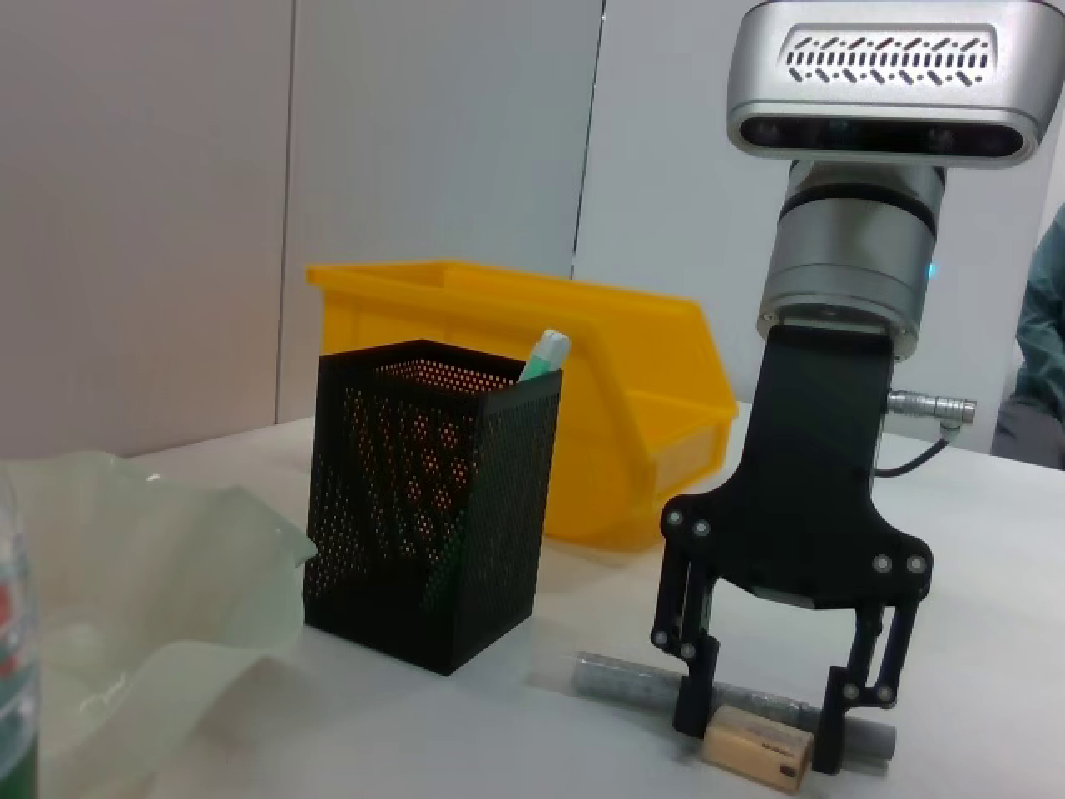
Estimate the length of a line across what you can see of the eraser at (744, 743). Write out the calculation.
Physical span ≈ 3.3 cm
Opposite edges: (707, 731), (807, 766)
Span in pixels = √((807 − 707)² + (766 − 731)²) = 106 px
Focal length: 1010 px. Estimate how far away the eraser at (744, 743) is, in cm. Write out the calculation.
Depth = focal length × physical span ÷ span in pixels = 1010 × 3.3 ÷ 106 = 31.4 cm
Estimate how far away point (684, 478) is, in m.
0.547
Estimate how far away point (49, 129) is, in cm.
51.0
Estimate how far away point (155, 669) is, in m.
0.251
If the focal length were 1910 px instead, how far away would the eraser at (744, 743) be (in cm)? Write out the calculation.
Depth = focal length × physical span ÷ span in pixels = 1910 × 3.3 ÷ 106 = 59.5 cm
